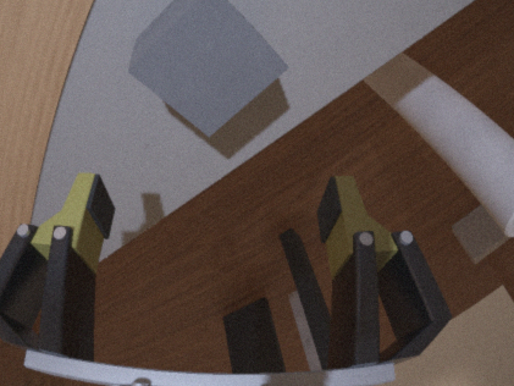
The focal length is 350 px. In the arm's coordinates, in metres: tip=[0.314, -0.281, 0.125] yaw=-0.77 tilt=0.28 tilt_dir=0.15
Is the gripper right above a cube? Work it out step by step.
Cube: at (204, 58)
Spot straight below the gripper: (198, 113)
Gap right in the picture ≈ 0.001 m
Gap up in the picture ≈ 0.045 m
Picture right, in the arm's axes = (cos(yaw), sin(yaw)) = (cos(-0.77), sin(-0.77)) = (0.718, -0.696)
Picture up, in the arm's axes = (-sin(yaw), cos(yaw)) = (0.696, 0.718)
Move = gap right × picture right + gap up × picture up = 0.001 × (0.718, -0.696) + 0.045 × (0.696, 0.718) = (0.032, 0.032) m
Goal = tip + move = (0.314, -0.281) + (0.032, 0.032) = (0.346, -0.249) m
Length of the move = √(0.032² + 0.032²) = 0.045 m
Lined up (within 0.02 m)? 0.045 ≥ 0.02, so no
